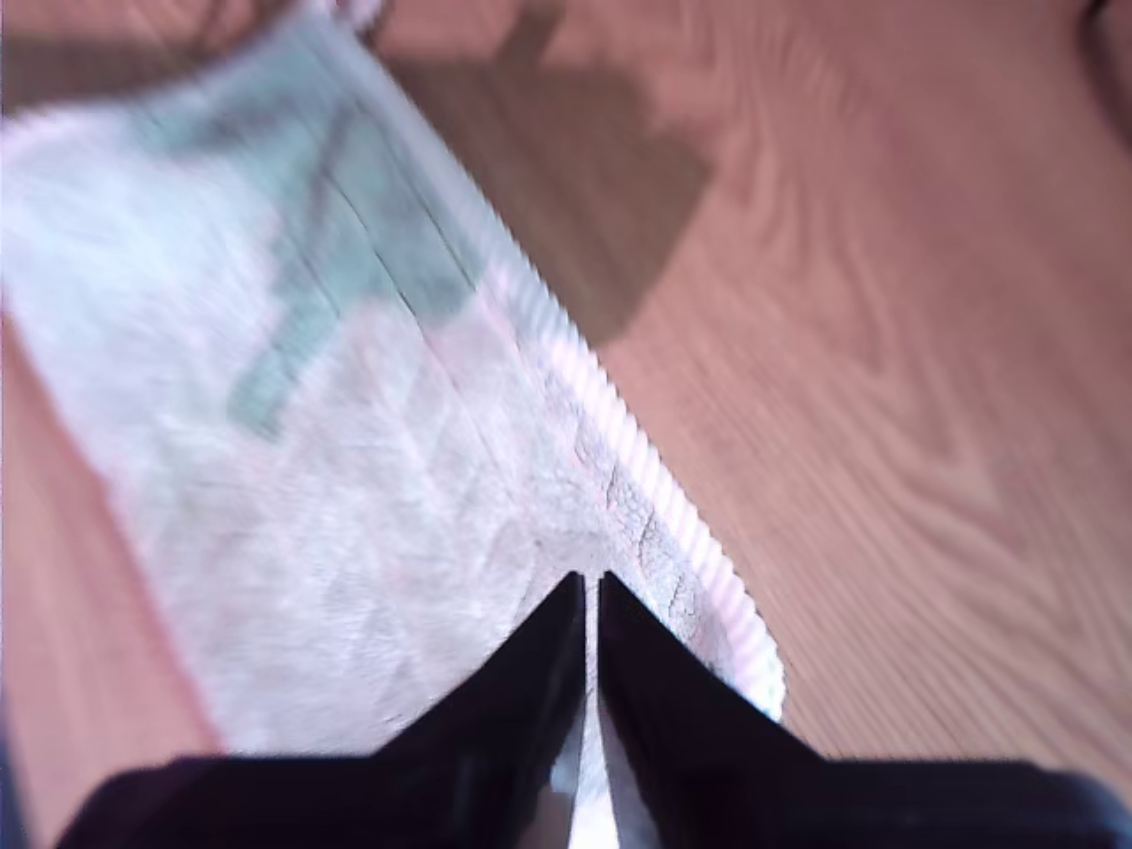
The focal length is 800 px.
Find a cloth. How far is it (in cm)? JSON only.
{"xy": [351, 428], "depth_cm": 24.2}
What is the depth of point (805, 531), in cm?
24.5
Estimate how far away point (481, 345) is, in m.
0.253
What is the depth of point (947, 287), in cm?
27.3
